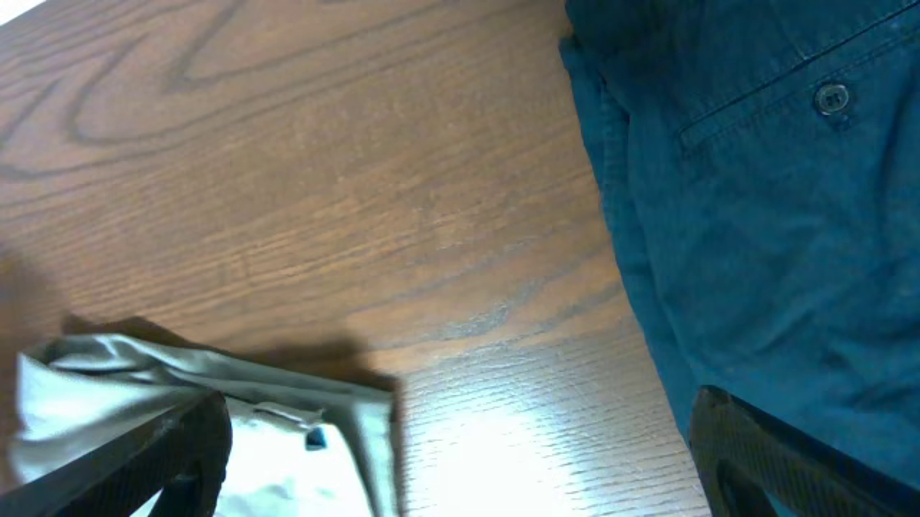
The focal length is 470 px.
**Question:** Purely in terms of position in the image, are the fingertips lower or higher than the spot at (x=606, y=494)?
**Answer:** higher

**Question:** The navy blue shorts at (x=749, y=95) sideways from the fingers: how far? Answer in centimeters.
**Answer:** right 14.5 cm

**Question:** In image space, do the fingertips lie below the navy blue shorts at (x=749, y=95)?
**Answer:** yes

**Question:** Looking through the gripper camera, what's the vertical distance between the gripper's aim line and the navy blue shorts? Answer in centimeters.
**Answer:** up 4.9 cm

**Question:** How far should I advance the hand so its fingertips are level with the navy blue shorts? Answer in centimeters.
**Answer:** around 17.2 cm

